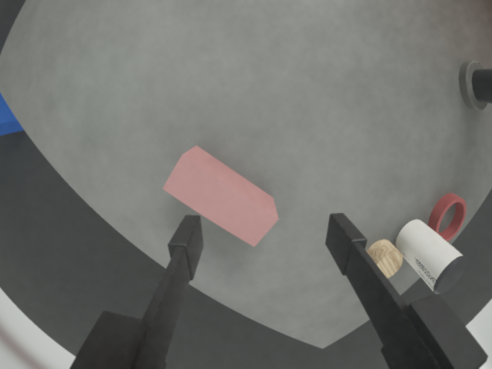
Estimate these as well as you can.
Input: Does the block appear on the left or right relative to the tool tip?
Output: left
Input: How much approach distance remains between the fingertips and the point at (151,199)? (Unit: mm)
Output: around 150mm
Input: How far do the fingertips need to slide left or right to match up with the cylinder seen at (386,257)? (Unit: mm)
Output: right by 195mm
